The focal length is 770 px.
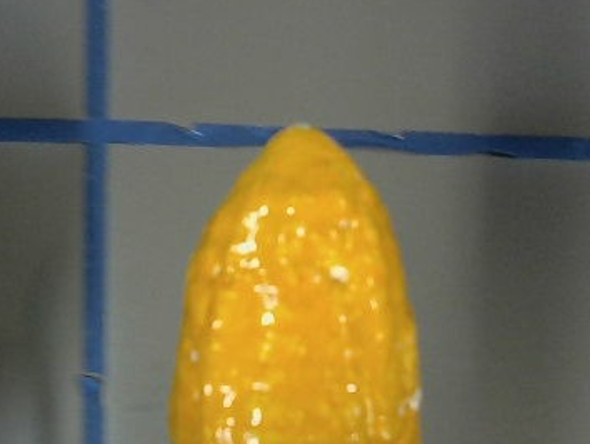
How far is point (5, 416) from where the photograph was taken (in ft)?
1.036

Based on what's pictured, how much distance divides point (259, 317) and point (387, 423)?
25mm

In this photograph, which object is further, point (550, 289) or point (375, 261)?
point (550, 289)

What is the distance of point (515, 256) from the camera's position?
34.1cm

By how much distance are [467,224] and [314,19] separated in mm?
108

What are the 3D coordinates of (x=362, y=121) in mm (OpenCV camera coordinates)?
(28, -42, 336)

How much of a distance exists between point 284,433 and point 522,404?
0.253 meters

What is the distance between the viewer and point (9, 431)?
12.44 inches

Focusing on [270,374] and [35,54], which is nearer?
[270,374]

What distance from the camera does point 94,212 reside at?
12.69 inches

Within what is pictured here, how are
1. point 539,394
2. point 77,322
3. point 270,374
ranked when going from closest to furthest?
point 270,374, point 77,322, point 539,394

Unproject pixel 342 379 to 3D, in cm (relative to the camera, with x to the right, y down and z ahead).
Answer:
(0.7, 2.4, 11.6)

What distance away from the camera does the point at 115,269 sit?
323mm

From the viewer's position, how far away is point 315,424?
11.3 centimetres

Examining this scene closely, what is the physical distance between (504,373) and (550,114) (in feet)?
0.368

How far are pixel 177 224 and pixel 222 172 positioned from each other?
0.029 meters

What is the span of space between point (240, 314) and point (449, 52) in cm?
24.9

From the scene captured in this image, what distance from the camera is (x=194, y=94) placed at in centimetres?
32.8

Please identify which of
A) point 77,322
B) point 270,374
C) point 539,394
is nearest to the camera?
point 270,374

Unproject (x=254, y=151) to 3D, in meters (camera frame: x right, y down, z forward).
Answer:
(-0.017, -0.030, 0.330)

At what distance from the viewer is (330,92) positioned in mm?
335

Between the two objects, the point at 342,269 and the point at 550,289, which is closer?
the point at 342,269

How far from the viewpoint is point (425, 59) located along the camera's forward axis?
13.35 inches
